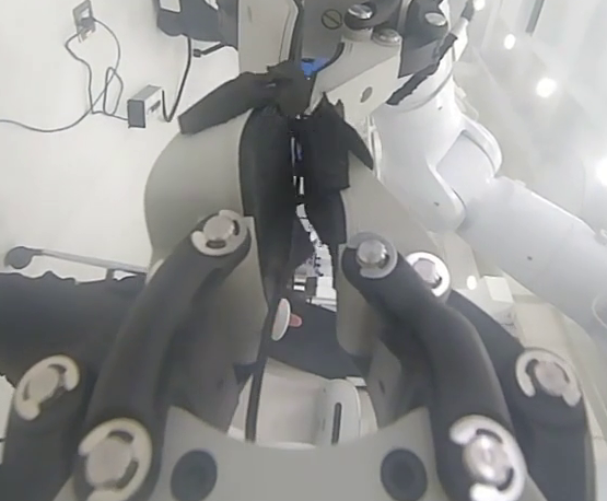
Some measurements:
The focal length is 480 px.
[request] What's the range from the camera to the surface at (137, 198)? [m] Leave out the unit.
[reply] 2.42
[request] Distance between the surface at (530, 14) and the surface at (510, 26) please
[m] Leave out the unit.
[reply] 0.33
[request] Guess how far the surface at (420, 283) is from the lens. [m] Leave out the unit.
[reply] 0.09
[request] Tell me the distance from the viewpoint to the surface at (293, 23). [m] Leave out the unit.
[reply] 0.13
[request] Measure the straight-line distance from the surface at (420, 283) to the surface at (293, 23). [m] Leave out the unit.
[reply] 0.09
